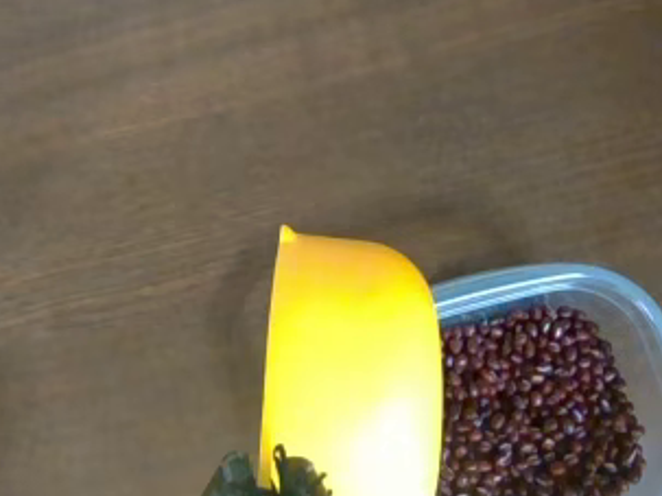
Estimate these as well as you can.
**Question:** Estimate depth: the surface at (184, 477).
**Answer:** Around 36.0 cm

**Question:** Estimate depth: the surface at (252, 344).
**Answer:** Around 37.7 cm

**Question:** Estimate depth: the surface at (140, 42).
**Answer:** Around 41.7 cm

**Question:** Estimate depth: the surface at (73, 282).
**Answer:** Around 38.2 cm

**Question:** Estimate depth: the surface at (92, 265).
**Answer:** Around 38.4 cm

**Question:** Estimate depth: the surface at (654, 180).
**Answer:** Around 40.3 cm

